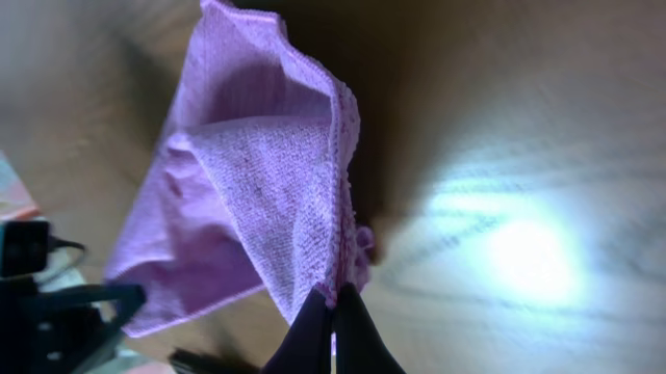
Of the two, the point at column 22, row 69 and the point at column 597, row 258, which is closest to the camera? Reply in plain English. The point at column 597, row 258 is closer.
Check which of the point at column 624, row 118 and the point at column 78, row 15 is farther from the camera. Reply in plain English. I'd go with the point at column 78, row 15.
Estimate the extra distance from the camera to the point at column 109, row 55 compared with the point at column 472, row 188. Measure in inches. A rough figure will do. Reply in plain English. Just about 6 in.
